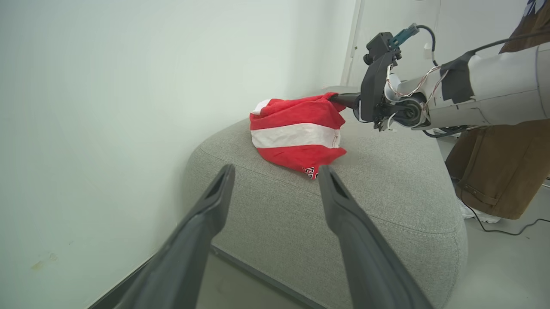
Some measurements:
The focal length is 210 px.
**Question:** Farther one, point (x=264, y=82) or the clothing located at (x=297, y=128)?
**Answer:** Point (x=264, y=82), by depth.

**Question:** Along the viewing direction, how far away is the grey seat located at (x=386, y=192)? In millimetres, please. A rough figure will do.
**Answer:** Roughly 331 mm.

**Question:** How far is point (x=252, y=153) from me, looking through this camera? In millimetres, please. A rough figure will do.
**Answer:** The camera is 403 mm from point (x=252, y=153).

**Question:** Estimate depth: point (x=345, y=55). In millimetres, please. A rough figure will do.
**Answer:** Its depth is about 1364 mm.

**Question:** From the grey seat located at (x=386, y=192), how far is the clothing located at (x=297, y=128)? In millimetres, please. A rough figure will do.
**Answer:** It's about 178 mm.

